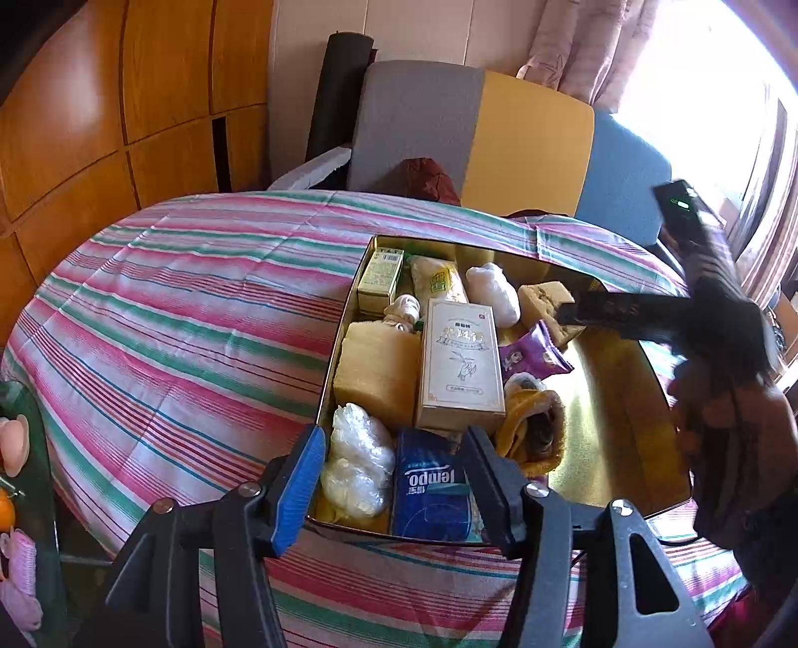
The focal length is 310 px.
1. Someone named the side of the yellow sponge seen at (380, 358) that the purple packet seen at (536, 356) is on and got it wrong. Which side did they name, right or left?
left
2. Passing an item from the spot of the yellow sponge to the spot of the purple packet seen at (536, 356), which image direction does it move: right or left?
right
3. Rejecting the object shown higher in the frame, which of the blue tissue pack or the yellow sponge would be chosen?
the blue tissue pack
